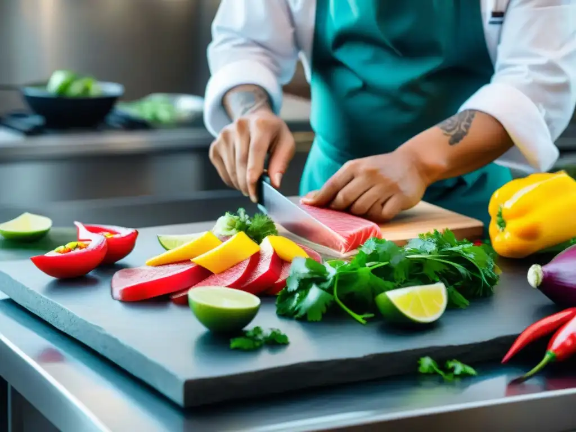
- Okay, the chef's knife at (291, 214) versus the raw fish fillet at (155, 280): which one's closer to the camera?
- The raw fish fillet.
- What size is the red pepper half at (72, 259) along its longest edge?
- 61 mm.
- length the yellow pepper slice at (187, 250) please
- 67 mm.
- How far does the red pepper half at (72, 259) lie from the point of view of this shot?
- 1112 mm.
